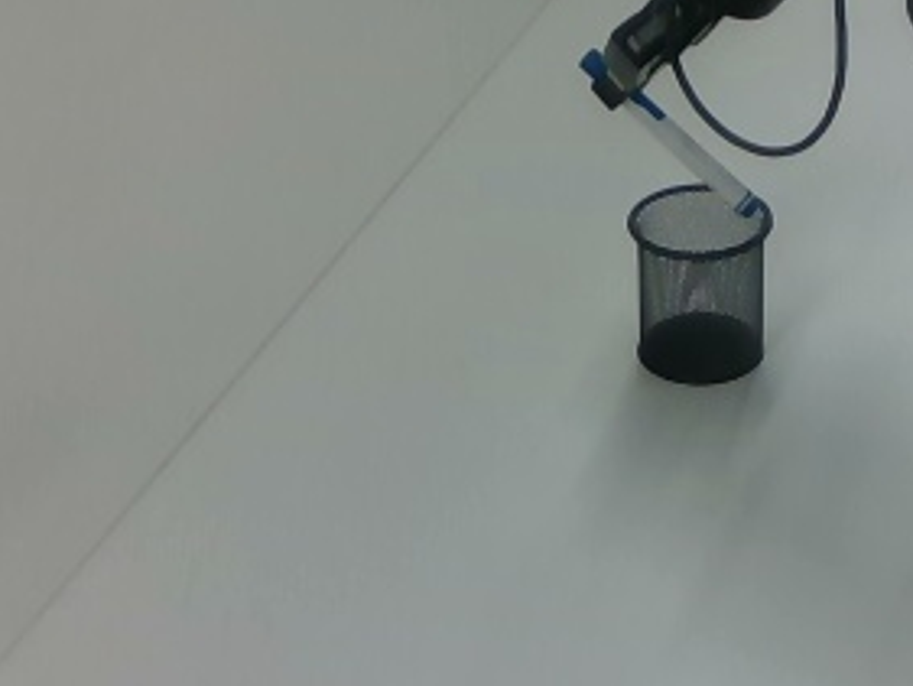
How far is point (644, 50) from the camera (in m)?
1.118
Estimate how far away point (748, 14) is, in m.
1.109
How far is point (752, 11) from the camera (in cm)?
110.6
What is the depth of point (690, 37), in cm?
114.5
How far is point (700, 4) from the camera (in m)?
1.107
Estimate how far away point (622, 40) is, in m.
1.121
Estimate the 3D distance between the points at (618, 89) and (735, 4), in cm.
12.0
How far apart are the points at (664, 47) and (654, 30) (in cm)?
4.6
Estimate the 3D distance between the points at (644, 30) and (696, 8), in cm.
3.2
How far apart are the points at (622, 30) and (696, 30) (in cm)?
5.0
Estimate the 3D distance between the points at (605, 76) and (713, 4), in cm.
11.4
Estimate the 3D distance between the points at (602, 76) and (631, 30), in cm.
9.3
